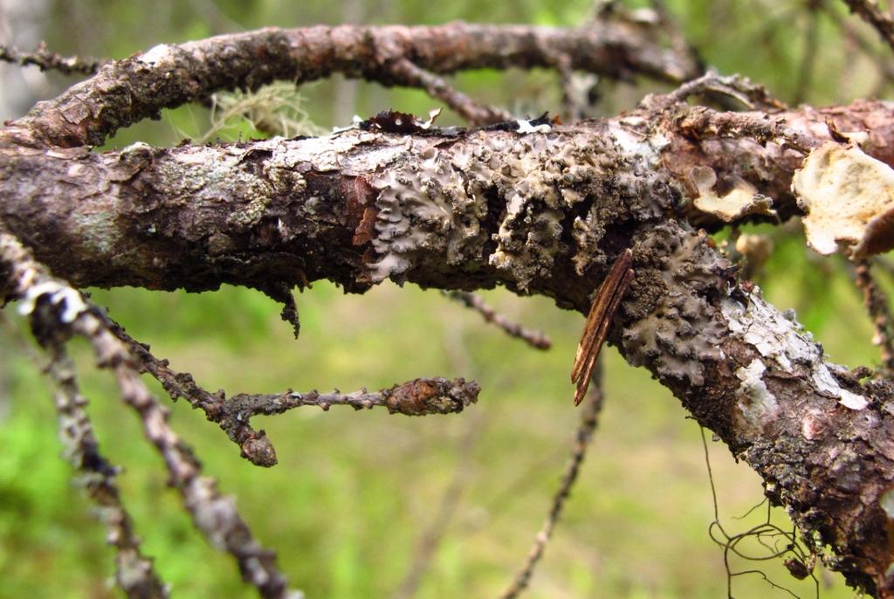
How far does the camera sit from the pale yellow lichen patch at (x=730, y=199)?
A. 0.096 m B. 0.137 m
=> B.
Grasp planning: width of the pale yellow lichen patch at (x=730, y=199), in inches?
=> 0.3 in.
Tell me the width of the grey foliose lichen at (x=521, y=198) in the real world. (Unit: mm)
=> 23 mm.
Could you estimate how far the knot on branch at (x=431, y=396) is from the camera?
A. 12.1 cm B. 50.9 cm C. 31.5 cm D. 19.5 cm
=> A.
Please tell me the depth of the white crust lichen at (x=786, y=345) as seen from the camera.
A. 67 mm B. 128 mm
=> B.
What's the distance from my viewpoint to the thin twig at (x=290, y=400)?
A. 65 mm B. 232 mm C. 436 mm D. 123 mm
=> D.
